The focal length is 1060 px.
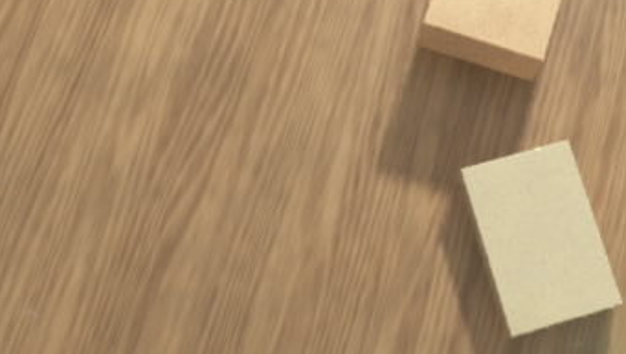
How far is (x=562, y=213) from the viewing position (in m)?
0.633

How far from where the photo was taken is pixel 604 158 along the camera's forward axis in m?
0.659

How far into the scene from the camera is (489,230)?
63.3 cm

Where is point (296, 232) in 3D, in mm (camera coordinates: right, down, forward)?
(-9, 33, 659)

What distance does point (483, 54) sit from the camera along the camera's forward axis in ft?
2.141

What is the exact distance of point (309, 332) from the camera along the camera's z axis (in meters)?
0.647

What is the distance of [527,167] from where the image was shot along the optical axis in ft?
2.099

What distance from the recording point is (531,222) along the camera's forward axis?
0.633 m

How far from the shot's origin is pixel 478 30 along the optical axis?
634mm

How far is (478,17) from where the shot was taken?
2.085 feet
